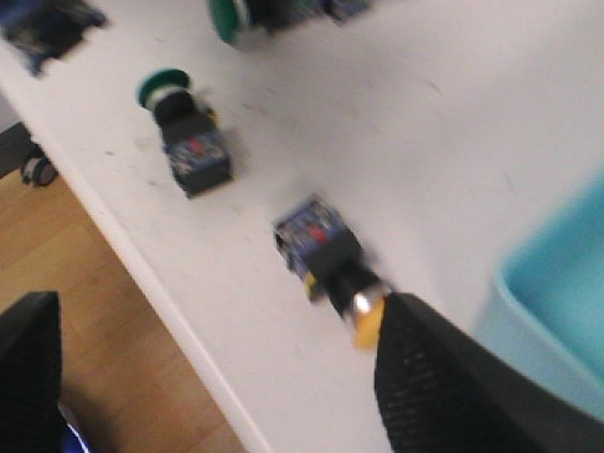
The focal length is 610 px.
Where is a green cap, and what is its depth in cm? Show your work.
Position in the image: (164, 78)
Edge pixels: (139, 93), (186, 74)
Size in pixels = sqrt((186 - 139)^2 + (93 - 74)^2) = 51 px
Actual size: about 3.4 cm
Depth = focal length * actual size / size in pixels = 610 * 3.4 / 51 = 40.7 cm
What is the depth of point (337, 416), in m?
0.33
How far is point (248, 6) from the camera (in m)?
0.43
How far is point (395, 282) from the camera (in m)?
0.36
